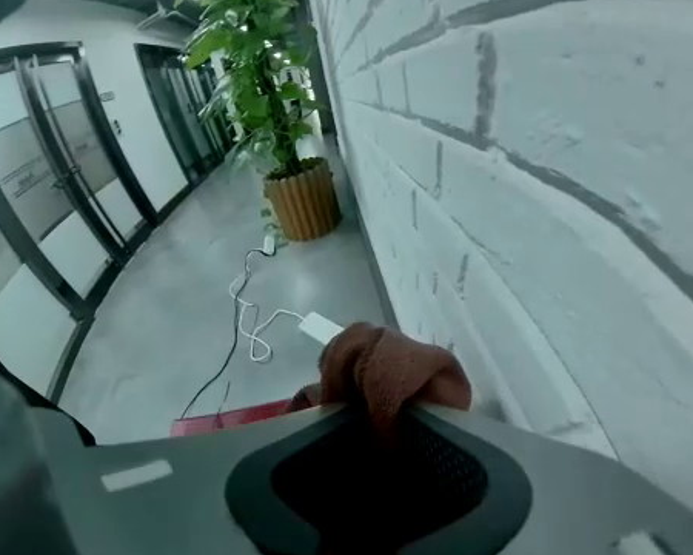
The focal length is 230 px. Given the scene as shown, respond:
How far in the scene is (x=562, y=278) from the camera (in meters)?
0.061

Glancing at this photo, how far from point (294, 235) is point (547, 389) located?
1.319m

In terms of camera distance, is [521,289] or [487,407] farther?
[487,407]

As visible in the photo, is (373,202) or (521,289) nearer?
(521,289)

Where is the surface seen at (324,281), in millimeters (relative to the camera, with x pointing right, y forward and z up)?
(-98, 1030, -16)

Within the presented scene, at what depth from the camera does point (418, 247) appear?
0.267 metres

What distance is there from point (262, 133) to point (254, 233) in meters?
0.718

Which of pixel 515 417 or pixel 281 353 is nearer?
pixel 515 417

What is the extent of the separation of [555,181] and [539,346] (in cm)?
7.1

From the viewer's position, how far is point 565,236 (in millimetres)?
57

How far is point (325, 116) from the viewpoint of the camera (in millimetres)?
3275

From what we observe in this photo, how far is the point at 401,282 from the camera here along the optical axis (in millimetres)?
449

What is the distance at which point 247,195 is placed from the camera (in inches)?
88.19

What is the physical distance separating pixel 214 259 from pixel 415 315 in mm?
1478

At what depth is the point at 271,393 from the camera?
71.7 centimetres

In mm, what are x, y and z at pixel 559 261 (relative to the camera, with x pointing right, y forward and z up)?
(75, 62, 7)

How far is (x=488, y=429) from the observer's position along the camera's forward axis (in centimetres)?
6.2

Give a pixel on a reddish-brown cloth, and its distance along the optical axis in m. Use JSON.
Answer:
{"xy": [388, 369], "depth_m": 0.095}
